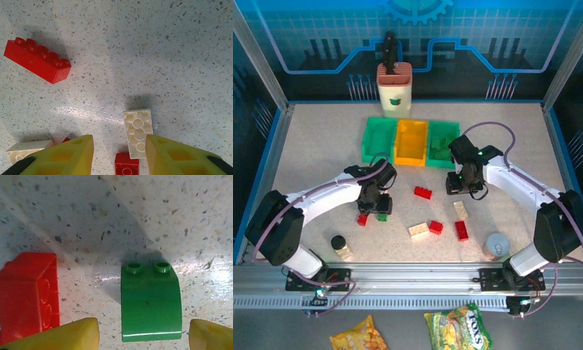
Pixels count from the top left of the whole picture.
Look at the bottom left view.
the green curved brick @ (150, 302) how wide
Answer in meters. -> 0.03 meters
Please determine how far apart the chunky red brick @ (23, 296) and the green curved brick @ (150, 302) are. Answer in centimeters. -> approx 6 centimeters
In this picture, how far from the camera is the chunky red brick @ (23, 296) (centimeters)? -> It's about 9 centimeters away.
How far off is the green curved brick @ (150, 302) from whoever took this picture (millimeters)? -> It's 108 millimeters away.
